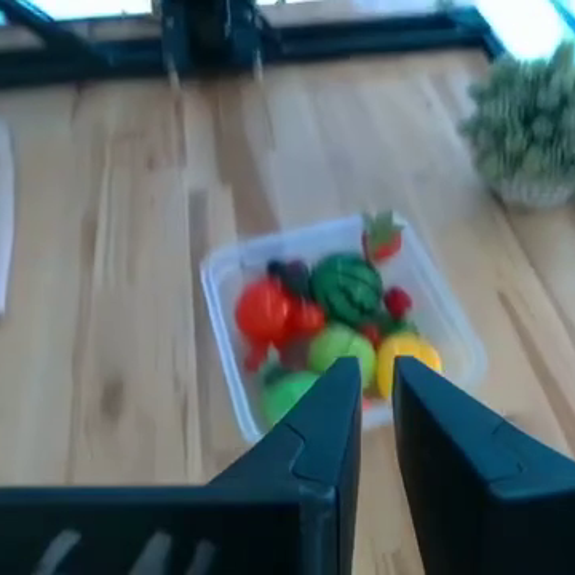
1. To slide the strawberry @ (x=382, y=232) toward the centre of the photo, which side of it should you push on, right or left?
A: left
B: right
B: right
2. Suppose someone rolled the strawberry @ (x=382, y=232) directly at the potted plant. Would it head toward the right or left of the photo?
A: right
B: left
A: right
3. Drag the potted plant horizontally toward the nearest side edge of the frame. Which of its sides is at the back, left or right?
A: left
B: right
A: left
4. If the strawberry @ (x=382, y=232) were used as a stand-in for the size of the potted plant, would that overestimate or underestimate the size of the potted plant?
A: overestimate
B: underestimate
B: underestimate
